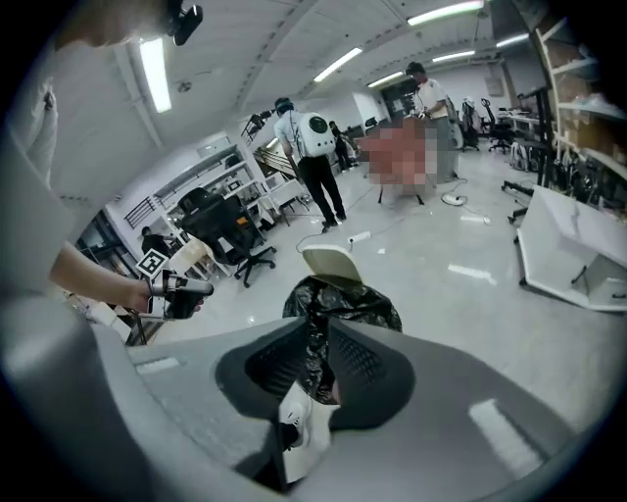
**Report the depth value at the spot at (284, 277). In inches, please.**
57.2 in.

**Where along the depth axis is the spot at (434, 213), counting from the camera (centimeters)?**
120.1 cm.

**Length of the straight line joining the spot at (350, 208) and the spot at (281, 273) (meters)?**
1.322 m.

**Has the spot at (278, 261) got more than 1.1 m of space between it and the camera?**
Yes.

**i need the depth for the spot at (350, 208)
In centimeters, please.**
208.3 cm.

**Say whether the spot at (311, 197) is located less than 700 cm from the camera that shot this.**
Yes.

